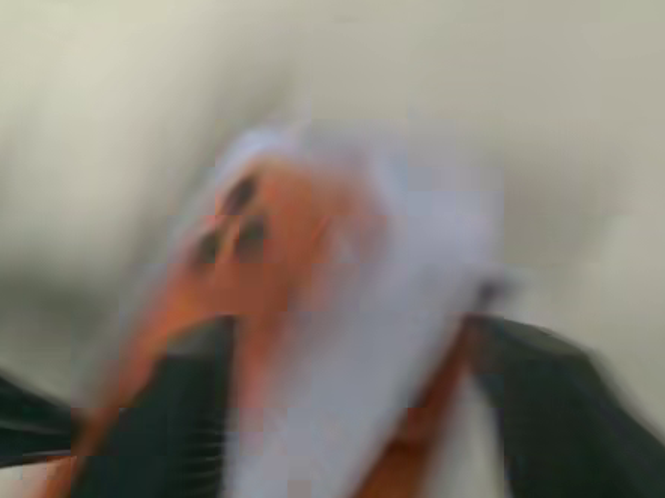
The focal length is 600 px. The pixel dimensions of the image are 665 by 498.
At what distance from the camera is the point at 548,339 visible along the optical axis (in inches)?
3.49

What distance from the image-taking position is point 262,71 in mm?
236

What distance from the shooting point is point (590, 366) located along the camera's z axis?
0.08 meters

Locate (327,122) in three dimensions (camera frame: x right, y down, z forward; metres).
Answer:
(-0.002, -0.045, 0.214)

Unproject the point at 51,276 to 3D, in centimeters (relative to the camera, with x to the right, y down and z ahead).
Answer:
(-11.9, 1.1, 24.6)

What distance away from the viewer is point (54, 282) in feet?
0.80

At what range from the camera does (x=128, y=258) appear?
231 mm

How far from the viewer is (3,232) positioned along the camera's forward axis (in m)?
0.27

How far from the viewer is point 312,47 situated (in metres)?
0.23

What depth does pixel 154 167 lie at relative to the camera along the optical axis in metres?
0.24

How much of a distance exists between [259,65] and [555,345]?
0.611 ft

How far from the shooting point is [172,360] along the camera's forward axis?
0.08 meters

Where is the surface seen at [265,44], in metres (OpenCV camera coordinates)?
(-0.027, -0.081, 0.240)
